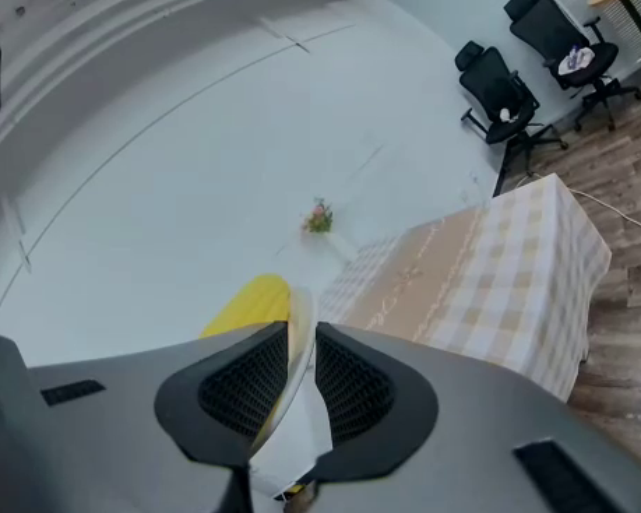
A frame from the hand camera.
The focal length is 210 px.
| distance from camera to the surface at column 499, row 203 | 42 centimetres. |
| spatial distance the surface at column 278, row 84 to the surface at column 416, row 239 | 129 centimetres. |
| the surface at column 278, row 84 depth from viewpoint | 108 centimetres. |
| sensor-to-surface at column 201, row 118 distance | 95 centimetres. |
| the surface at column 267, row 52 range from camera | 108 centimetres. |
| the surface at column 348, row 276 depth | 98 centimetres. |
